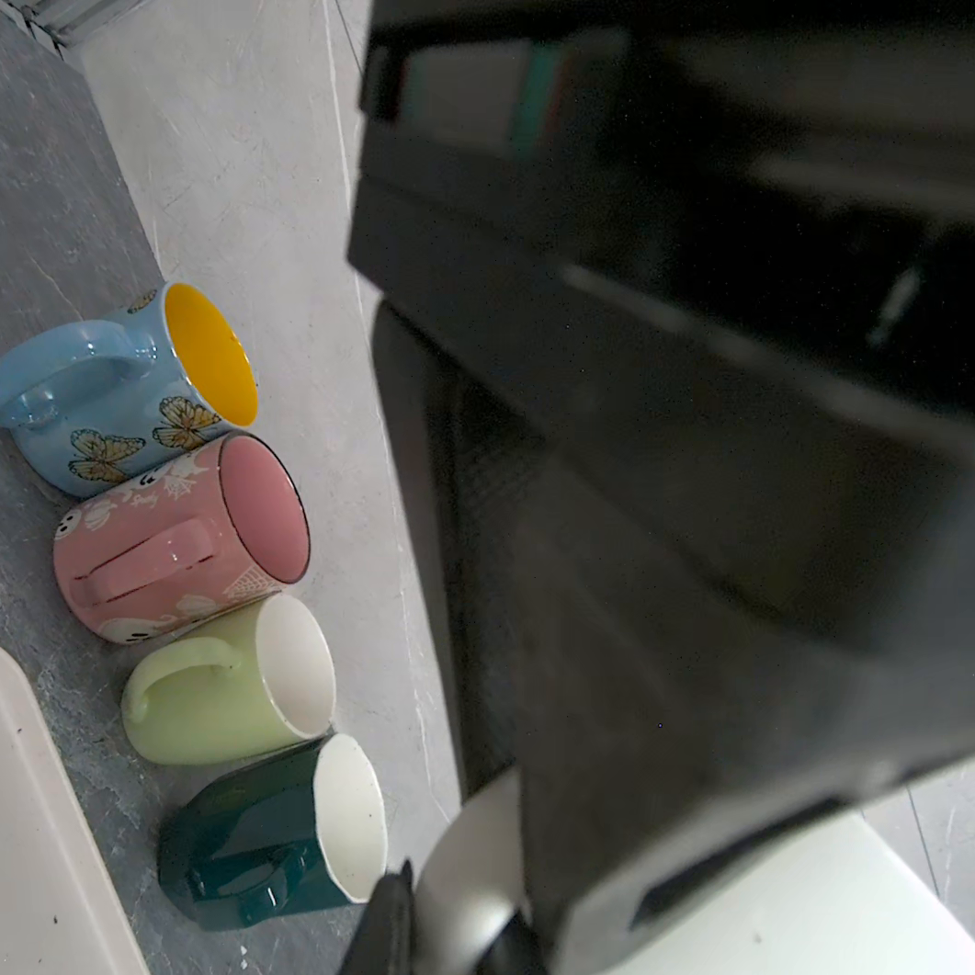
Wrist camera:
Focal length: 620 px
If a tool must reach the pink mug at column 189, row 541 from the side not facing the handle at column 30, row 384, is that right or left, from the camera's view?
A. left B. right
B
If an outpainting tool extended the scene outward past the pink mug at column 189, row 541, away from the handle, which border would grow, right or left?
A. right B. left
A
